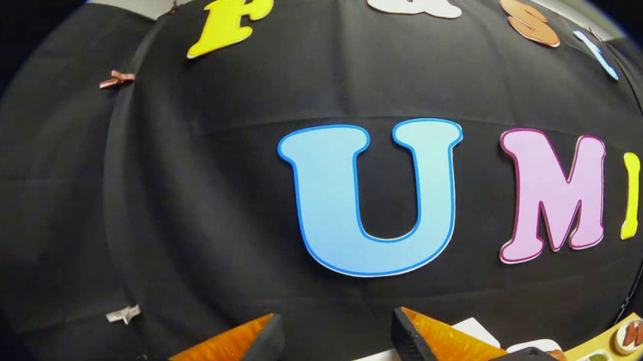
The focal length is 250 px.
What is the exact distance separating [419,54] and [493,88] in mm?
169

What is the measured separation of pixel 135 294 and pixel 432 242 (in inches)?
28.35

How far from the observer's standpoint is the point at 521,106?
1.163ft

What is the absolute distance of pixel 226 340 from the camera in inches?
3.75

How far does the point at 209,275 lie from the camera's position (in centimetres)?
44.6

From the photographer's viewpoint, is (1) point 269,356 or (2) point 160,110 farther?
(2) point 160,110

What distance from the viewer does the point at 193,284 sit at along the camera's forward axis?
457 mm

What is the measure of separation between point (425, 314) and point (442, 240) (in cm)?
17.5

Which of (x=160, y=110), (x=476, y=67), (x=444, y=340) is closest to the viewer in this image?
(x=444, y=340)

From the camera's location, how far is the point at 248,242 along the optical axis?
17.39 inches

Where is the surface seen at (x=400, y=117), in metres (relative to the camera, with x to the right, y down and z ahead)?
(0.138, -0.131, 0.405)

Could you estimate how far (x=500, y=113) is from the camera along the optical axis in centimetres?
36.6

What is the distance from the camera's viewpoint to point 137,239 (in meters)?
0.464

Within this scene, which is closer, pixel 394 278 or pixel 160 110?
pixel 394 278

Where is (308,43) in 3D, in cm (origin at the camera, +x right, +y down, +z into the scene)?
(-3.0, -34.0, 44.9)

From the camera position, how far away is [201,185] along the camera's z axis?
46.3 cm

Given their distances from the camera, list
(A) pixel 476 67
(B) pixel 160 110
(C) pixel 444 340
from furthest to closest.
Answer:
(B) pixel 160 110, (A) pixel 476 67, (C) pixel 444 340

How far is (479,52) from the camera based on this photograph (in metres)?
0.376

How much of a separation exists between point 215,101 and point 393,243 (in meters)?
0.494

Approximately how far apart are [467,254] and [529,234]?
0.498ft

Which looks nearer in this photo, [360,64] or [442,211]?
[442,211]

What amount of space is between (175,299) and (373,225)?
520mm

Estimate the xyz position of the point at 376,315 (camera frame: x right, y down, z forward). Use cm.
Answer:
(10.4, 29.0, 38.8)
